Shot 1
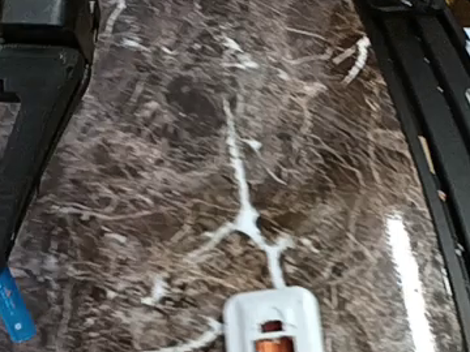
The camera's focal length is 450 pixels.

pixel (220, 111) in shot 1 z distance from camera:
320 mm
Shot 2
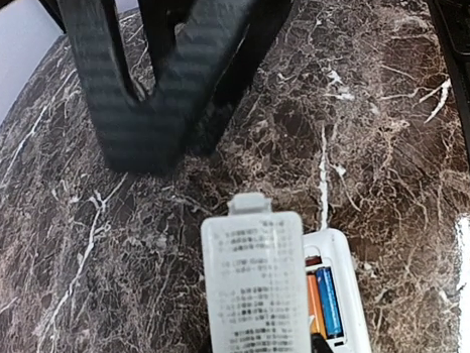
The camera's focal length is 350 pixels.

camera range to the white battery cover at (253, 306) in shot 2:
75 mm
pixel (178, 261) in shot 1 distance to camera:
264 mm
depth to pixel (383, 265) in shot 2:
210 mm
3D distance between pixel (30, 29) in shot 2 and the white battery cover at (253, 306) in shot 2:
805 mm
